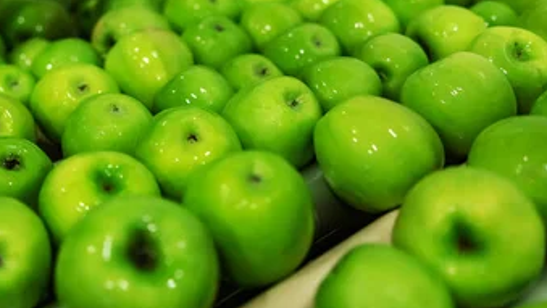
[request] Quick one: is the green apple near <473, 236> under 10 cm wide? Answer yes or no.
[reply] Yes
